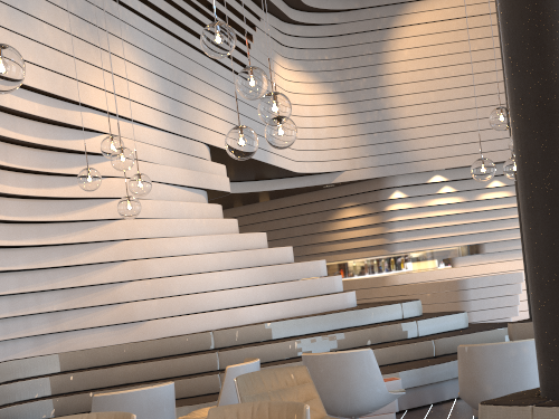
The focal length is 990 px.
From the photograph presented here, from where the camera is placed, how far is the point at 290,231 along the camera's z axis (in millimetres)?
18135

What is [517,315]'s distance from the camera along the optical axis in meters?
16.3

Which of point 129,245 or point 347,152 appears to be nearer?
point 129,245

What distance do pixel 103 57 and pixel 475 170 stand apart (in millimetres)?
3388

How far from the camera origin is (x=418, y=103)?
53.6 feet

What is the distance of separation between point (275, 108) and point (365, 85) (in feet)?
38.1

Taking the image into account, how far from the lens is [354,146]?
16.4 meters

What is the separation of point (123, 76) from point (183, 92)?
170cm

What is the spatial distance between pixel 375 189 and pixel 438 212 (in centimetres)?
120

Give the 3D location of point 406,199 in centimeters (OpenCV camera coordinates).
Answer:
(209, -15, 1671)

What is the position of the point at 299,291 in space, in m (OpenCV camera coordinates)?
(0.20, 0.81, 9.85)

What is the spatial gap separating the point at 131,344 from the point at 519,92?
515cm

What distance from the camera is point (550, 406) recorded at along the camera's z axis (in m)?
3.82

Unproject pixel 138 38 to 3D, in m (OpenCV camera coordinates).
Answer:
(-1.33, -1.59, 9.38)

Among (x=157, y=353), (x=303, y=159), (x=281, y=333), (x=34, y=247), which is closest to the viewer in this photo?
(x=34, y=247)

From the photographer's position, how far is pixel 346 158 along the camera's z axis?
53.4ft

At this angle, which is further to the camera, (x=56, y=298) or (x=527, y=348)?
(x=56, y=298)

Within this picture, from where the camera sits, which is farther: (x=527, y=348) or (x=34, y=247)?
(x=34, y=247)

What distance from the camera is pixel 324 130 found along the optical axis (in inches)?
638

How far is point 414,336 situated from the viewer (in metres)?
9.74

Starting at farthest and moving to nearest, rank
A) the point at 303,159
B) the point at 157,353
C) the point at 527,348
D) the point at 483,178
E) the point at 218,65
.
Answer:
the point at 303,159, the point at 218,65, the point at 157,353, the point at 483,178, the point at 527,348

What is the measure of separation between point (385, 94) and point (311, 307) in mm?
7311

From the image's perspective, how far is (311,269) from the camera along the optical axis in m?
10.1
